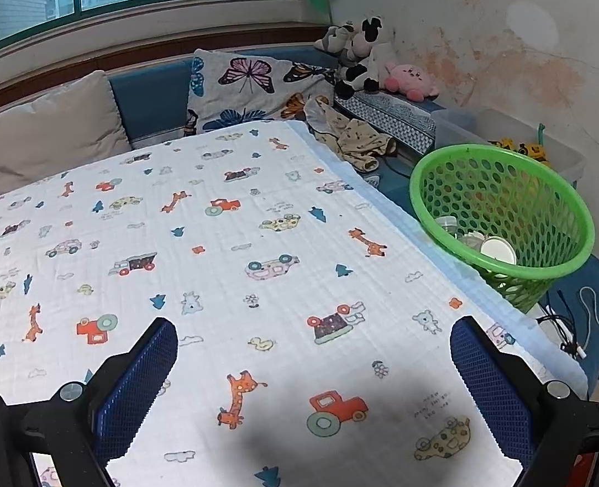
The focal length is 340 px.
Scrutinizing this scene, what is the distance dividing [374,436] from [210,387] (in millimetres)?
126

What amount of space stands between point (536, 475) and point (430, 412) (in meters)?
0.20

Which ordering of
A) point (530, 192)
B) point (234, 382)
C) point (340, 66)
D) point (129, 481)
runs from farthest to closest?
point (340, 66), point (530, 192), point (234, 382), point (129, 481)

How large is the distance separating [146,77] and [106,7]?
95.4 centimetres

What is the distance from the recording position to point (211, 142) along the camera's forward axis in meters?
0.59

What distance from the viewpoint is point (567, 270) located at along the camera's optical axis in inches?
11.19

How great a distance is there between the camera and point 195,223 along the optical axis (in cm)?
39.9

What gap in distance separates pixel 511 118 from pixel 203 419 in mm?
1169

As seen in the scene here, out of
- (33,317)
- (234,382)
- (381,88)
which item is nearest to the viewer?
(234,382)

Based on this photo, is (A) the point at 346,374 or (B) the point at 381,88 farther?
(B) the point at 381,88

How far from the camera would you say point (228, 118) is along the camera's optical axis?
3.828 feet

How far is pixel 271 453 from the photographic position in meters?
0.20

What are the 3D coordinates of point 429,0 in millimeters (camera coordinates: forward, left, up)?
(1008, -503, 941)

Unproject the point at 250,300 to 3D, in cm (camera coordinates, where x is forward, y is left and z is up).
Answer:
(30.8, 4.5, -5.2)

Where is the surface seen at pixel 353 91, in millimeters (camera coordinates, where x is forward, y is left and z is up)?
(1315, -226, 635)

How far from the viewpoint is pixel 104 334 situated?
26.9cm

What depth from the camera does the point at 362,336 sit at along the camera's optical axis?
27.6 cm

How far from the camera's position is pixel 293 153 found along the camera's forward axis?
1.778ft

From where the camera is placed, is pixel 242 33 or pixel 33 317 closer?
pixel 33 317

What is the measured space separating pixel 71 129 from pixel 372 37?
1.21 metres

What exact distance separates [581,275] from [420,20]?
1110mm

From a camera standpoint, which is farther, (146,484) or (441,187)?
(441,187)

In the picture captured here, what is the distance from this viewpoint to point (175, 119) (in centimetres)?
119.8
